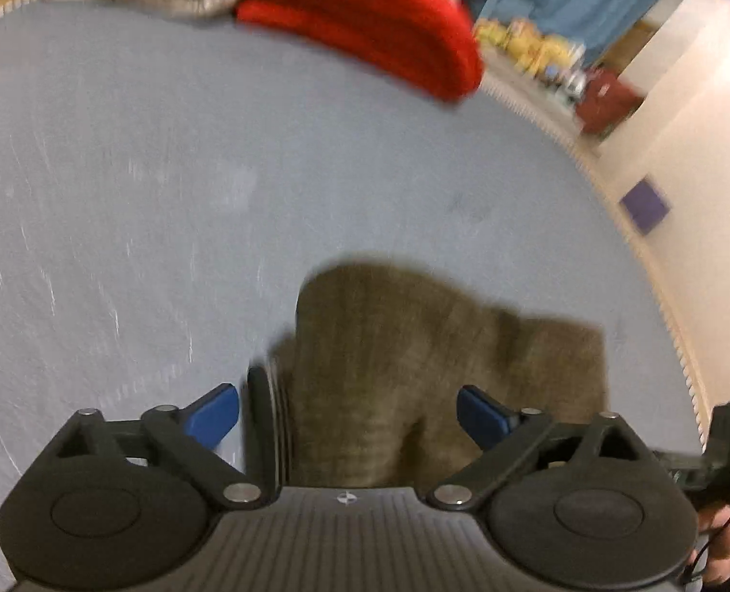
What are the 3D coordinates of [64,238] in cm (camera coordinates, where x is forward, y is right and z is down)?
(18.7, -21.4, -4.3)

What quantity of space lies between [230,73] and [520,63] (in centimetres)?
141.9

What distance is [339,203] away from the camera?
35.2 cm

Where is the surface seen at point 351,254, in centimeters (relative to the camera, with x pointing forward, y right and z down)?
(31.8, -1.2, -3.7)

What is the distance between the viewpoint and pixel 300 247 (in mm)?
293

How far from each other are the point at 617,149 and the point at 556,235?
1.33 m

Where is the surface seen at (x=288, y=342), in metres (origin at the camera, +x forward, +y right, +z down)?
(0.236, -0.051, 0.031)

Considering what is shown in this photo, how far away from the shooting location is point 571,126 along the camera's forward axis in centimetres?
134.8

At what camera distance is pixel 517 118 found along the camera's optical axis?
1.18 meters

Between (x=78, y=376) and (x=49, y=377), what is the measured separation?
2.1cm

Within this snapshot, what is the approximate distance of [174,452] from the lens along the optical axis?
0.07 m

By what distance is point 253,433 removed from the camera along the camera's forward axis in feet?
0.60

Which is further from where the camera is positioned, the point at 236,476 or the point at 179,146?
the point at 179,146

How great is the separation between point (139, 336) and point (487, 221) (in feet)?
1.53

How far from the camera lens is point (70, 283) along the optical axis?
6.95 inches

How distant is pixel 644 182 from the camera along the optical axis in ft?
3.98

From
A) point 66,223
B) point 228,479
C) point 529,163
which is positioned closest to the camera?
point 228,479

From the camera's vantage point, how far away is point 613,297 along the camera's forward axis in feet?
2.16

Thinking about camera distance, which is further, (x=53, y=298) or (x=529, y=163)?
(x=529, y=163)

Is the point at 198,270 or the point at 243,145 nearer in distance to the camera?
the point at 198,270

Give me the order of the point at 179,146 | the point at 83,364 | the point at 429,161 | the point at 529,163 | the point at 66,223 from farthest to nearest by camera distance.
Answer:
the point at 529,163
the point at 429,161
the point at 179,146
the point at 66,223
the point at 83,364

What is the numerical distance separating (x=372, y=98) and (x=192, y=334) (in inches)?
21.35

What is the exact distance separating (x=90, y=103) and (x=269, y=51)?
367 mm
